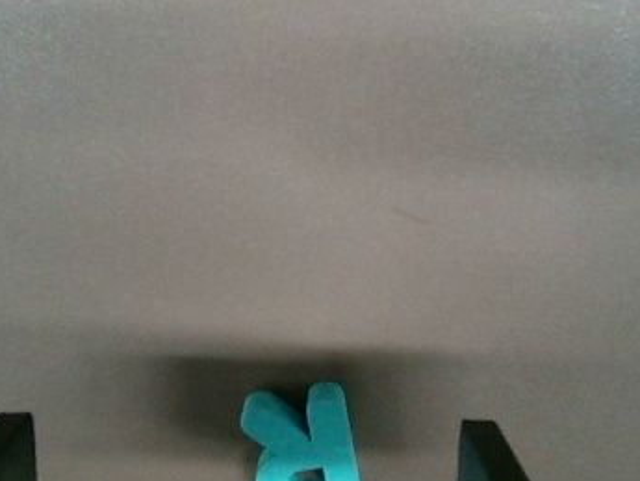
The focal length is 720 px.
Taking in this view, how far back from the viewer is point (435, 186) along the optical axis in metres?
0.168

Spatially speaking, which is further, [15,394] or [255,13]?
[15,394]

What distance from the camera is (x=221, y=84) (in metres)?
0.162

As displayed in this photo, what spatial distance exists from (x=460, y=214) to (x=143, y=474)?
10.5cm

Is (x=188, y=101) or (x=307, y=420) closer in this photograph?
(x=188, y=101)

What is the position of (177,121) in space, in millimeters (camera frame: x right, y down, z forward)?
(-33, -28, 164)

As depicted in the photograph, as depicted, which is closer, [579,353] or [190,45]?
[190,45]

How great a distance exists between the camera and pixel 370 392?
18.3 cm

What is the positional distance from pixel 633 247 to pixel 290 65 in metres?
0.091

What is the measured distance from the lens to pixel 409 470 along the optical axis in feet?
0.621

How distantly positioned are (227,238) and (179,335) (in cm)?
2.8

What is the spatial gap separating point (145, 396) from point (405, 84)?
10.0cm

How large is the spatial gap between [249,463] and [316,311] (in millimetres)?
45

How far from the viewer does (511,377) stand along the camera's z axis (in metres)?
0.182

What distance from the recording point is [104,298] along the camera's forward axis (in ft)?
0.578

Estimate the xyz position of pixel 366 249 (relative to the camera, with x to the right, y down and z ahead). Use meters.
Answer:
(0.011, 0.002, 0.173)

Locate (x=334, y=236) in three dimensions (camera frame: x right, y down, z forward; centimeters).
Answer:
(0.3, -0.1, 17.2)

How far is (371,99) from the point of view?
0.533 ft

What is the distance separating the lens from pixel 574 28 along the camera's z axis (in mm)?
158

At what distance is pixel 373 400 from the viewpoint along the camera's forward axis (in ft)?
0.602

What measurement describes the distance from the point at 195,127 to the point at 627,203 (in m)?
0.102
